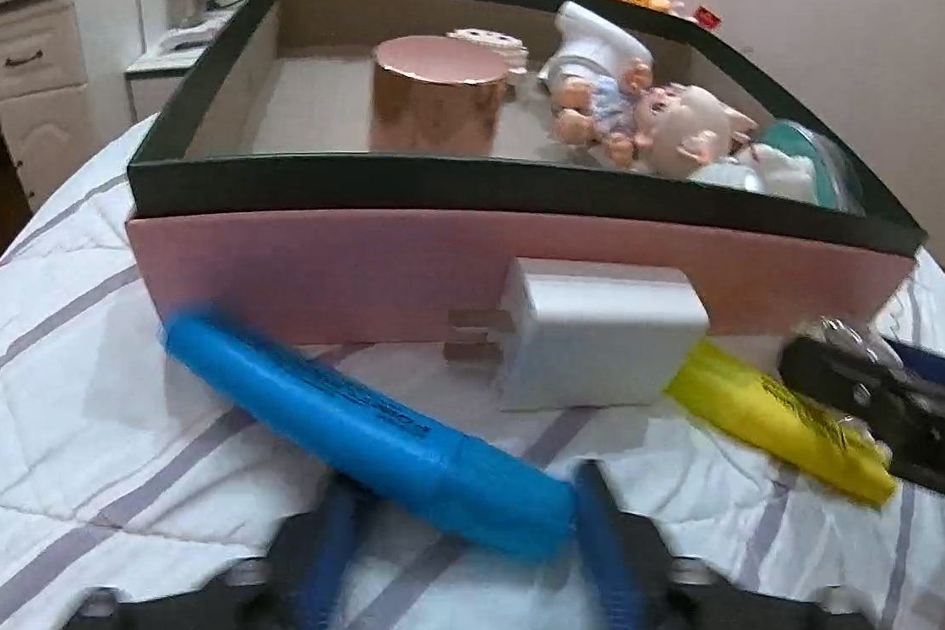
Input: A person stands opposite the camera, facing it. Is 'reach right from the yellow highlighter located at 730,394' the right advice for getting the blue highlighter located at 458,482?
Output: yes
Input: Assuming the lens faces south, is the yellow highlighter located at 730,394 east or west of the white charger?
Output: west
